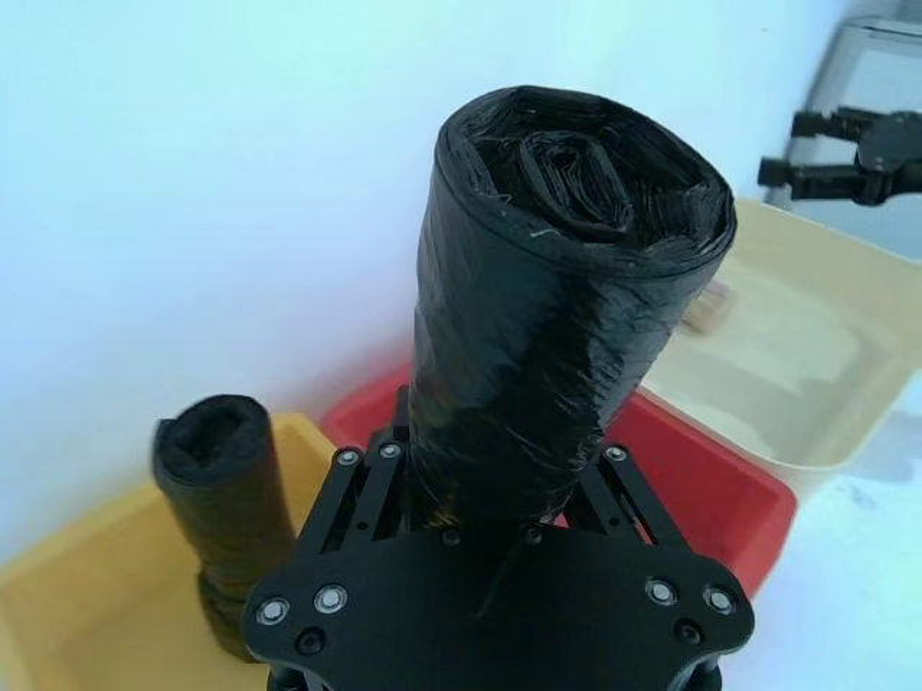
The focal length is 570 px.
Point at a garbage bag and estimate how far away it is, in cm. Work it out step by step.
Location: (578, 223)
Edges: (418, 297), (671, 330)
Size in the image = √((671 - 418)² + (330 - 297)²) = 255 px
True size ≈ 4.2 cm
Distance = focal length · true size / size in the image = 570 · 4.2 / 255 = 9.4 cm
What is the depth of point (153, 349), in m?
0.296
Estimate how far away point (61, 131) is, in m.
0.225
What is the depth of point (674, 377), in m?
0.516
